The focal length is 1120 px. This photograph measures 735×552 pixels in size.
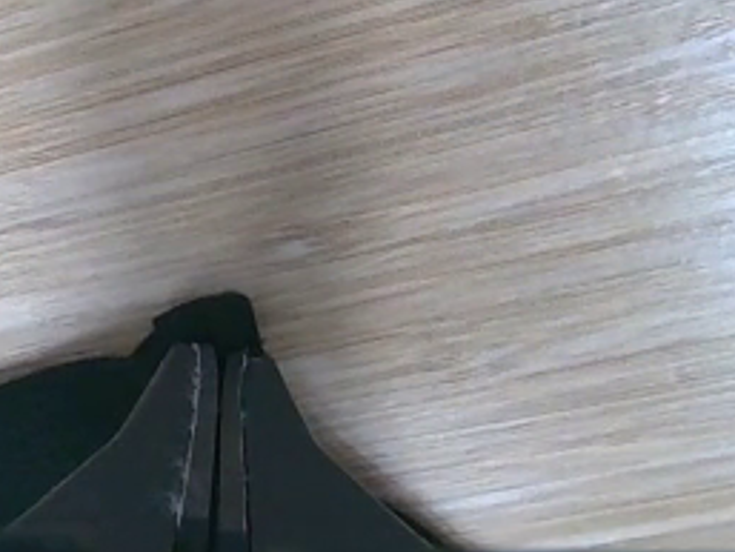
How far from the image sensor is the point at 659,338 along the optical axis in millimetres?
154

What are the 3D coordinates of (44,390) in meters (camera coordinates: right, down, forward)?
(-0.047, 0.017, 0.159)

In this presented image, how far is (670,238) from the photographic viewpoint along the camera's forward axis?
148mm

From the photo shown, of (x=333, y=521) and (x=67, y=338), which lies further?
(x=67, y=338)

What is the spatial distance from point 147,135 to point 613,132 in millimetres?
60

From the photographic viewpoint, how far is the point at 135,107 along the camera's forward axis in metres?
0.145

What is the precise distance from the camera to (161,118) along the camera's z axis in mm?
145

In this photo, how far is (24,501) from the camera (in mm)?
164

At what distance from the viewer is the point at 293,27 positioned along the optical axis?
0.140m

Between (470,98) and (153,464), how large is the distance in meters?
0.067

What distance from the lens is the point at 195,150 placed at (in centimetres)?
14.7

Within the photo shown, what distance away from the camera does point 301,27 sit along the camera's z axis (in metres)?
0.140

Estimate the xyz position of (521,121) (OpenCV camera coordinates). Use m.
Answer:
(0.019, -0.020, 0.144)

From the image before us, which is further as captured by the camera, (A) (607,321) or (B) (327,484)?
(A) (607,321)

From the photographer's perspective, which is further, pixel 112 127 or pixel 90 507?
pixel 112 127

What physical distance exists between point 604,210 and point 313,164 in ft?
0.124

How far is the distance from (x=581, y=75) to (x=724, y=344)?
4.1 cm

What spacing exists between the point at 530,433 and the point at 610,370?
14 mm

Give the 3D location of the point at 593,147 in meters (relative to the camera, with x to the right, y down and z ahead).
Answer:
(0.028, -0.016, 0.144)

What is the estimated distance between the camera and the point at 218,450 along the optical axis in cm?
10.6

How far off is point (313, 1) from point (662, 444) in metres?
0.077
